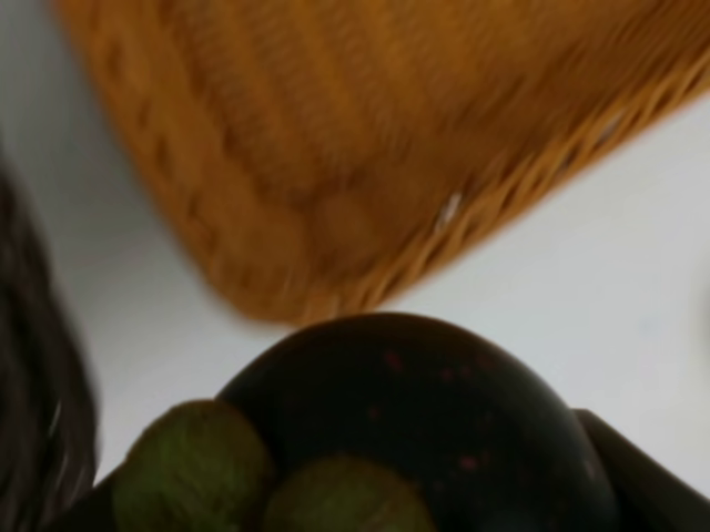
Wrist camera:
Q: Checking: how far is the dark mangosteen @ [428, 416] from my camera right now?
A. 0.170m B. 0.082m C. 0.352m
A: B
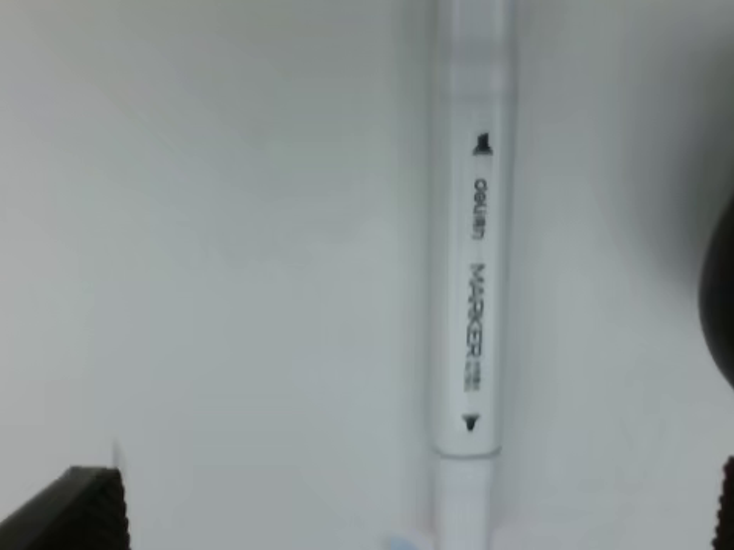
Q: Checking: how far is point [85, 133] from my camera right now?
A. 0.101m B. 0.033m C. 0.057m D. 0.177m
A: D
